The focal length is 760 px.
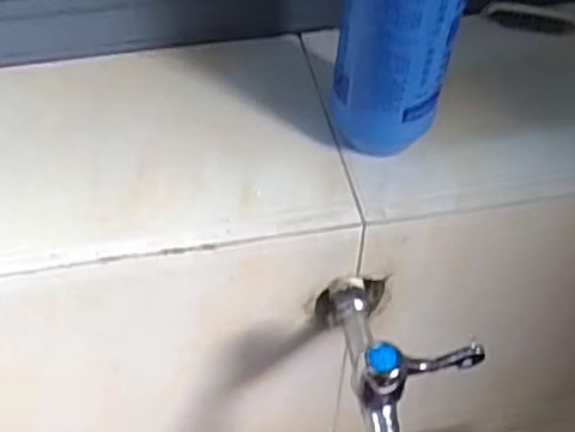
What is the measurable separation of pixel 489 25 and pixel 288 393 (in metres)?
0.303

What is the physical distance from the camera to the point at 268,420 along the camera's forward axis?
59.4 cm

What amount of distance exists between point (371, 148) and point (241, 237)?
10.0 centimetres

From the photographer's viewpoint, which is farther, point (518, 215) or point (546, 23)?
point (546, 23)

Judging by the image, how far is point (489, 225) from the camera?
1.538 ft

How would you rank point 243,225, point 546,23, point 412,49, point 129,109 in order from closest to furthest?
point 412,49, point 243,225, point 129,109, point 546,23

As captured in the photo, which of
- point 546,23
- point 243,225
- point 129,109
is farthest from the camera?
point 546,23

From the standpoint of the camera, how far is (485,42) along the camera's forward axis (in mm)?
533

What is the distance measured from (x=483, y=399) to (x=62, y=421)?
33.8 cm

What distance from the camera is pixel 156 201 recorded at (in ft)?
1.432

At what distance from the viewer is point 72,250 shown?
0.414 meters

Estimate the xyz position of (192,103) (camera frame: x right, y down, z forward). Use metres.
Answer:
(-0.061, -0.072, 0.482)

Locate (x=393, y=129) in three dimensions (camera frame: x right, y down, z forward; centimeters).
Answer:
(6.1, -5.0, 43.8)

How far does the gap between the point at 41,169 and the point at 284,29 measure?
19.2 centimetres

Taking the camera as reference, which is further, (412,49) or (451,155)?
(451,155)

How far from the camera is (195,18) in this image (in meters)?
0.504

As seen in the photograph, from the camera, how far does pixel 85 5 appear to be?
0.479m

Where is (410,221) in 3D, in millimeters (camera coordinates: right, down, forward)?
(72, 3, 447)

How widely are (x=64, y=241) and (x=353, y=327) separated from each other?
0.183 metres

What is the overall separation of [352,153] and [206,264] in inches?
4.50

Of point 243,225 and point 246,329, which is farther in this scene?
point 246,329

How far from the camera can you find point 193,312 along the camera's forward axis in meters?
0.468

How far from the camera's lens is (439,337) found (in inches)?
21.62
